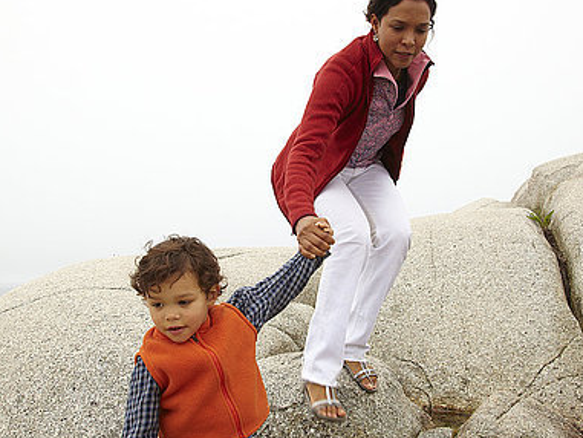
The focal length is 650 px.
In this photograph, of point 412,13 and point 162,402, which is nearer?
point 162,402

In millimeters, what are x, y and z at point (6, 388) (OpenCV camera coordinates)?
(-2116, 1256, 4715)

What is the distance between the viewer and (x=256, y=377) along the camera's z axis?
3106 mm

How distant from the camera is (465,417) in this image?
5.50 meters

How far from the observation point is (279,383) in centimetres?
445

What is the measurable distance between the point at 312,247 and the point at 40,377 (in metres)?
2.67

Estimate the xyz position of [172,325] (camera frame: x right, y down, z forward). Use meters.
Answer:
(-0.53, 0.47, 2.83)

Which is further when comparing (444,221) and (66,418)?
(444,221)

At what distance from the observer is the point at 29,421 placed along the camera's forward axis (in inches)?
175

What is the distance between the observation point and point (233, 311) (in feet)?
10.3

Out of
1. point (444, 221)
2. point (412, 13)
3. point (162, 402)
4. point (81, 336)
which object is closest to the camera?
point (162, 402)

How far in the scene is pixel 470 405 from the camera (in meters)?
5.59

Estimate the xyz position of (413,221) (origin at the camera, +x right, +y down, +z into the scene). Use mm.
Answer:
(1528, 32, 8172)

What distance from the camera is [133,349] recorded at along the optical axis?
4.92 meters

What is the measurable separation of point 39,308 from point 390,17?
12.6 feet

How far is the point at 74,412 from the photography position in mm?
4478

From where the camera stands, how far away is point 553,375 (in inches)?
219

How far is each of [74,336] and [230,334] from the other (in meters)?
2.56

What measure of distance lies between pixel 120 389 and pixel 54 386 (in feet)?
1.63

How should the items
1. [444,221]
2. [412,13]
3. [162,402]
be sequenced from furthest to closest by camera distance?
[444,221]
[412,13]
[162,402]

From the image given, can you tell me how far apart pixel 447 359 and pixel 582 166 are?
11.5 feet

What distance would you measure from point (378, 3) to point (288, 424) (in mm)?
2746
